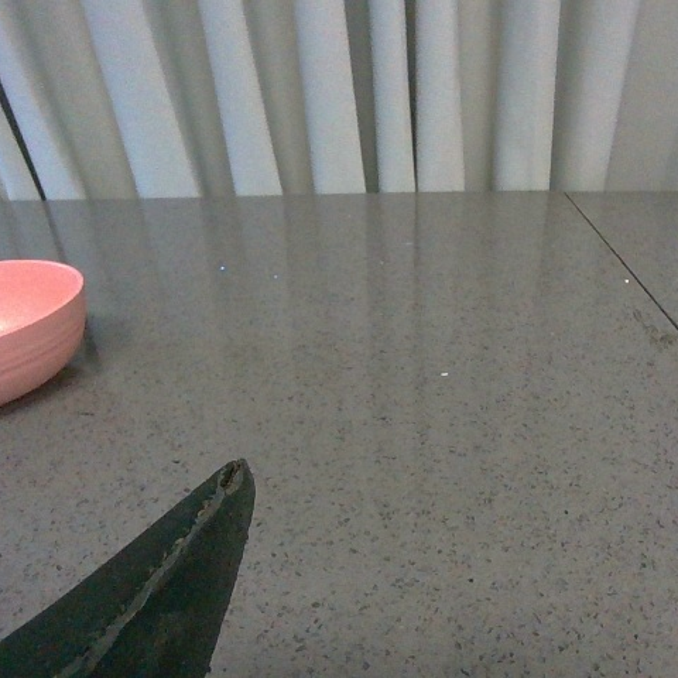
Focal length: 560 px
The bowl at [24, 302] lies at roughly 38.0 cm from the camera.
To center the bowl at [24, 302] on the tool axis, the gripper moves 27.8 cm left and 9.5 cm down.
